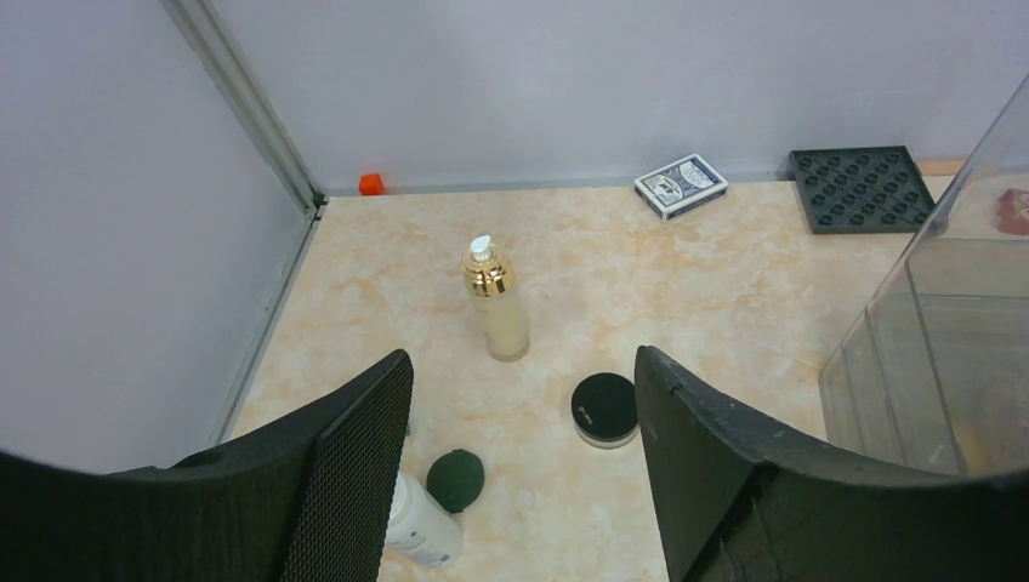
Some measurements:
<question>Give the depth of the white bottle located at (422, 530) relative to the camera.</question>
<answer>345 mm</answer>
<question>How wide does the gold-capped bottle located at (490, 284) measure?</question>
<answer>40 mm</answer>
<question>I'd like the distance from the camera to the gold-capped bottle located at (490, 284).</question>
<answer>433 mm</answer>
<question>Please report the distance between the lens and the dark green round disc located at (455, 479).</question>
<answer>456 mm</answer>
